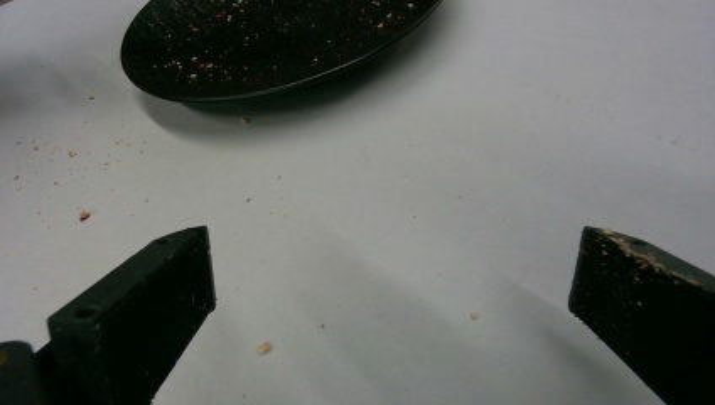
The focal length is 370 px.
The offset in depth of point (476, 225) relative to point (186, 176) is -4.5 cm.
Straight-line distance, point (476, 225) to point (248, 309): 8.8 cm.
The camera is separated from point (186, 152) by 18.9 cm.
